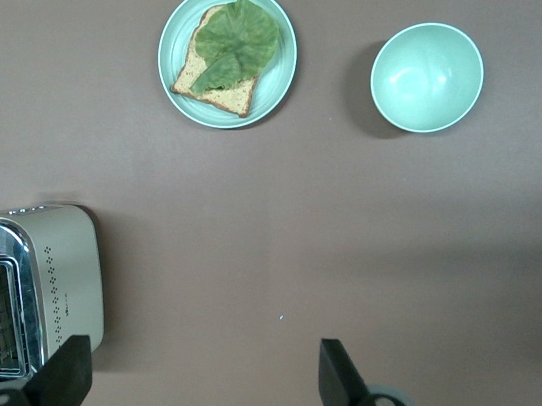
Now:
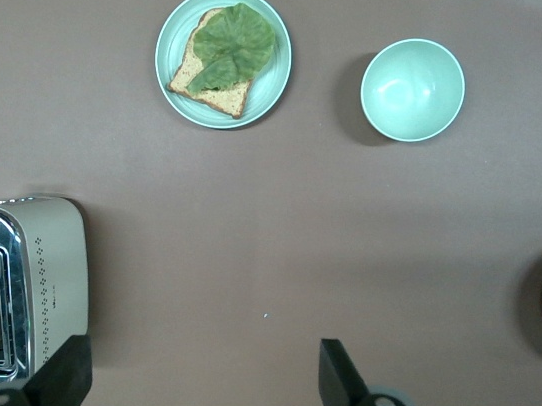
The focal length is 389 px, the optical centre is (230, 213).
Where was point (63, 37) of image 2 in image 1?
[67, 44]
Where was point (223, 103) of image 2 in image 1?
[228, 102]
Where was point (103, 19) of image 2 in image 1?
[105, 24]
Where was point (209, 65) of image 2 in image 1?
[212, 64]
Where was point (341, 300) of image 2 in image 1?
[359, 300]
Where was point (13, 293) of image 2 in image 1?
[24, 303]
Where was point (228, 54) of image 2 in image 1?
[231, 52]
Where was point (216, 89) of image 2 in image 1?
[220, 88]
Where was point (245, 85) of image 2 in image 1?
[250, 82]
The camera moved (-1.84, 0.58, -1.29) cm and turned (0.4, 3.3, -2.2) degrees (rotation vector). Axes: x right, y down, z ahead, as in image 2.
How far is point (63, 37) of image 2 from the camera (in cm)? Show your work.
Match in image 1: (67, 44)
Lens distortion: small
With the camera's turn undone = (67, 44) rotated by (-0.4, -3.3, 2.2) degrees = (47, 36)
Parallax in x = 47 − 63 = -16 px
Pixels from centre = 47 − 230 = -183 px
Depth = (focal length × move right − pixels from centre × move ahead) / parallax = (389 × (-1.84) − (-183) × (-1.29)) / (-16) = (-715.76 − 236.07) / (-16) = -951.83 / (-16) = 59.5 cm
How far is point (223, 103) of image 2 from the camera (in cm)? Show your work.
Match in image 1: (228, 102)
Lens distortion: small
With the camera's turn undone = (228, 102) rotated by (-0.4, -3.3, 2.2) degrees = (210, 104)
Parallax in x = 210 − 223 = -13 px
Pixels from centre = 210 − 230 = -20 px
Depth = (focal length × move right − pixels from centre × move ahead) / parallax = (389 × (-1.84) − (-20) × (-1.29)) / (-13) = (-715.76 − 25.8) / (-13) = -741.56 / (-13) = 57.0 cm
